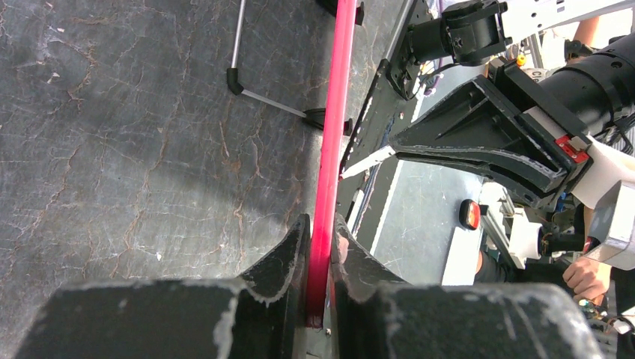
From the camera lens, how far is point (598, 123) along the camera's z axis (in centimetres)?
22.1

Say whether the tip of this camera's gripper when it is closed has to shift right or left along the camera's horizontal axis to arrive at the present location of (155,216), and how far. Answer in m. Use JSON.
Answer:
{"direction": "left", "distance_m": 0.137}

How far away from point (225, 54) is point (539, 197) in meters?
0.293

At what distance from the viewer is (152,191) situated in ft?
0.868

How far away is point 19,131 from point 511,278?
1.244 m

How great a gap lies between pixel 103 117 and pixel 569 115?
0.323m

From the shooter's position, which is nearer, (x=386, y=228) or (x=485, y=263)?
(x=386, y=228)

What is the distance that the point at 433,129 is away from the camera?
262 mm

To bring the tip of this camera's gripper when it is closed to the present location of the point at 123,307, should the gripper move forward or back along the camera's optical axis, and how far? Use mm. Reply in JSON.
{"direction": "back", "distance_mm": 114}

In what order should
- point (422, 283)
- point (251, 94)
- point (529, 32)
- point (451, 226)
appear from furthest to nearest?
point (451, 226) > point (422, 283) > point (529, 32) > point (251, 94)

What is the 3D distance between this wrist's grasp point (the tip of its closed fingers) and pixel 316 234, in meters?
0.043

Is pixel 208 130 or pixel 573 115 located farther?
pixel 208 130

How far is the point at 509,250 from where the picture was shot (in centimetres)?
97.8

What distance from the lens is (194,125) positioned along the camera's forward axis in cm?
28.9

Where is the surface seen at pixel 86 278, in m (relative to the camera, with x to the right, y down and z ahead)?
(-0.172, 0.071, 0.234)

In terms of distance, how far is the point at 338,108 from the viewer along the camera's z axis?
104mm

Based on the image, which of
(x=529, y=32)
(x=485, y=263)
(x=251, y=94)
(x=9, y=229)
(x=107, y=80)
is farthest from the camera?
(x=485, y=263)

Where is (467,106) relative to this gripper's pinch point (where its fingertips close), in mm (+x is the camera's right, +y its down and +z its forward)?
(118, -78, 109)

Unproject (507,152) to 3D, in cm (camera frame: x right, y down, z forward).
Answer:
(12.7, -2.0, 22.1)

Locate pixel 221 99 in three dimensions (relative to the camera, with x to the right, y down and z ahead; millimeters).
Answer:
(-96, -78, 307)

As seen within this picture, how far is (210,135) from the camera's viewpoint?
0.300 m

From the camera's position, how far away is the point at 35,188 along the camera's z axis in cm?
21.2

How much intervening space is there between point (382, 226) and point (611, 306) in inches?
31.79

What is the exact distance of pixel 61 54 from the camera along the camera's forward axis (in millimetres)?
220

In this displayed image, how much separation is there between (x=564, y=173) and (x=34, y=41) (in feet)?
1.152

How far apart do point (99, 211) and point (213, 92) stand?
0.138 metres

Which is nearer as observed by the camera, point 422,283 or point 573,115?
point 573,115
